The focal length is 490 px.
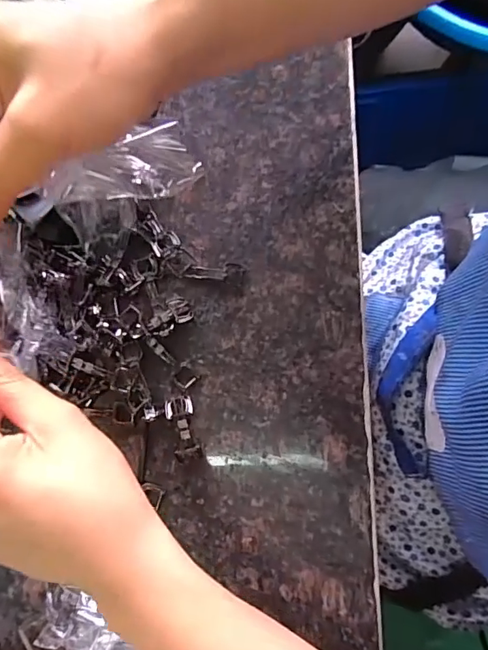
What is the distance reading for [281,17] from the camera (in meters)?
0.251

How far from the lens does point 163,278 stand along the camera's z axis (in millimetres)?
363

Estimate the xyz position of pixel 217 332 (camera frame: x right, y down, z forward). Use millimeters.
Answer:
(-22, 7, 360)

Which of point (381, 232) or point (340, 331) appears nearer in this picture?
point (340, 331)

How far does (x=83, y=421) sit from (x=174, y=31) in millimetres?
167

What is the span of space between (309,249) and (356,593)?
0.776 ft

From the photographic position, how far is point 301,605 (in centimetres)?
32.4

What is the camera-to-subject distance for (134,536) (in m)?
0.195

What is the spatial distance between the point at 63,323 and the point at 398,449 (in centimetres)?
27.9

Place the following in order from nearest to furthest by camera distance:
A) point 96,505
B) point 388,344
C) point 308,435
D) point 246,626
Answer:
point 96,505, point 246,626, point 308,435, point 388,344

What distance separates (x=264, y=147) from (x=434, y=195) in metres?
0.708

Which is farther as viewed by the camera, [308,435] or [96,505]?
[308,435]

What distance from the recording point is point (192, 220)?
375mm

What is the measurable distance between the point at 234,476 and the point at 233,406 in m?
0.049

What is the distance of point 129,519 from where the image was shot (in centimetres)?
19.6

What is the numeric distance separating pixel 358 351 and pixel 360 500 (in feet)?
0.331

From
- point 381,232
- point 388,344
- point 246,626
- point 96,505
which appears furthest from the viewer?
point 381,232

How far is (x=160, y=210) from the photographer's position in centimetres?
37.5

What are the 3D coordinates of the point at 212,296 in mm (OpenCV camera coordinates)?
(-26, -19, 362)

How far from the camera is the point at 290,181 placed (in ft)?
1.250

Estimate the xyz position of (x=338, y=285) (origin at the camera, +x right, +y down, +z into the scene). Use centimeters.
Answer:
(6.3, -2.5, 36.5)

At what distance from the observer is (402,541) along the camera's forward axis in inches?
16.86

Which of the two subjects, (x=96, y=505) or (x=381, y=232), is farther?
(x=381, y=232)
